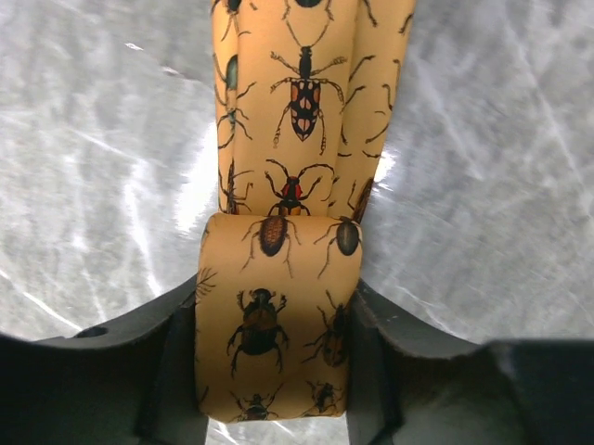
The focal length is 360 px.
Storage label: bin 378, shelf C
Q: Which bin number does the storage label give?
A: bin 378
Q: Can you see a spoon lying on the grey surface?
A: no
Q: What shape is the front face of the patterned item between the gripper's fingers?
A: roughly rectangular
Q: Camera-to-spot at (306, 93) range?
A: 100 mm
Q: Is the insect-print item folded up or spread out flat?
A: folded
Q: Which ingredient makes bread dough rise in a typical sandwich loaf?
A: yeast
